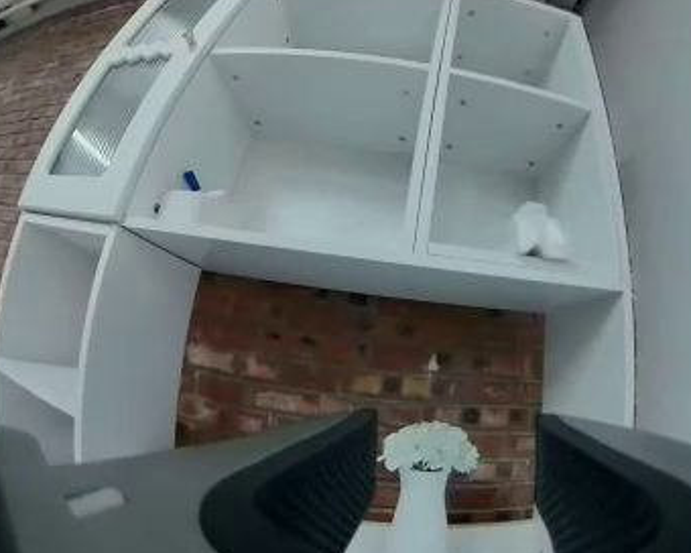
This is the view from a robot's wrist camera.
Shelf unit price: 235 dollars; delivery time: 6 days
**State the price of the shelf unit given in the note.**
235 dollars

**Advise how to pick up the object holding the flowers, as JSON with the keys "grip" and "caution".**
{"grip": "Close the jaws gently around the body, below the blooms", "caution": "Keep it upright and avoid crushing the flowers"}

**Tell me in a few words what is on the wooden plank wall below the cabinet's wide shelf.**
That wall is brick, not wooden planks.

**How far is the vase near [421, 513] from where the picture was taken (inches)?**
15 inches

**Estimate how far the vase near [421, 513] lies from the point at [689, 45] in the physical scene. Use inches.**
44 inches

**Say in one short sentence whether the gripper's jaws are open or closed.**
The gripper's jaws are open.

